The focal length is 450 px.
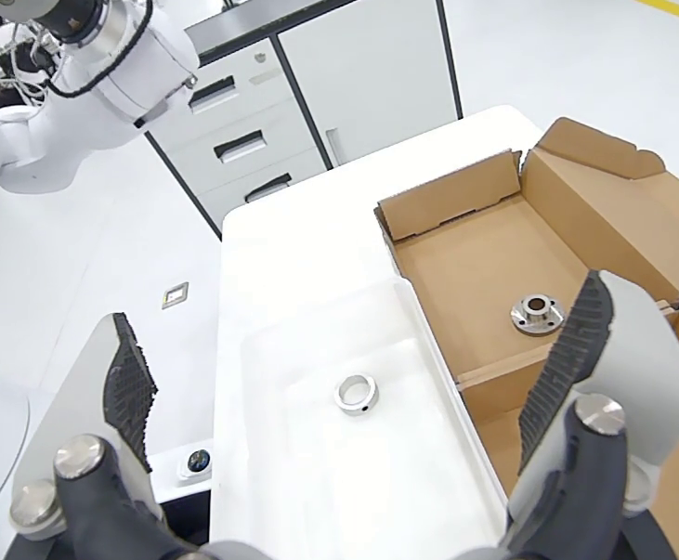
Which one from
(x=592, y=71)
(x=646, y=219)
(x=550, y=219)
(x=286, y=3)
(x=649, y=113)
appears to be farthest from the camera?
(x=592, y=71)

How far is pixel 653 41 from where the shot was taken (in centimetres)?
207.2

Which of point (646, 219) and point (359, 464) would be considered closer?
point (359, 464)

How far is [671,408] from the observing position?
74mm

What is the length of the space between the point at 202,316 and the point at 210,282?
18.6cm

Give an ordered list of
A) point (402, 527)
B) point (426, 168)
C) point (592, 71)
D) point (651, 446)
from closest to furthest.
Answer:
point (651, 446) < point (402, 527) < point (426, 168) < point (592, 71)

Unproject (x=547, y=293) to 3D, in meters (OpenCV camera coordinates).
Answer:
(0.238, 0.017, 0.510)

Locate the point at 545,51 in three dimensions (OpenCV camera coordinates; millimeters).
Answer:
(1110, -1257, 2374)

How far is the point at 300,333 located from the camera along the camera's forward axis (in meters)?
0.510

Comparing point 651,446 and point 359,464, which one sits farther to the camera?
point 359,464

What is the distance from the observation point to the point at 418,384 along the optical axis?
0.489 meters

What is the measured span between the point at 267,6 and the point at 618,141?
839 millimetres

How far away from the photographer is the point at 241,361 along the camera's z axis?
0.474 metres

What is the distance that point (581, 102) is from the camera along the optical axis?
195.7 centimetres

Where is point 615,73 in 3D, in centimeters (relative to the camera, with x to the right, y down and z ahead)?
(128.9, -97.9, 201.2)

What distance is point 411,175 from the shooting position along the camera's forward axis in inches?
30.54

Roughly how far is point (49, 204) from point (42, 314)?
1.384 meters

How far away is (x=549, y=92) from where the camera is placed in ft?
6.888

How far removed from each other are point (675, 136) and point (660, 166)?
4.152ft

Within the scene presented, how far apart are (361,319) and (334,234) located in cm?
25.7

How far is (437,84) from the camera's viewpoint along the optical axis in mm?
1061

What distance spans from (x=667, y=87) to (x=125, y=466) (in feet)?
7.913

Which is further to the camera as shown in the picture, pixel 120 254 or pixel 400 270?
pixel 120 254
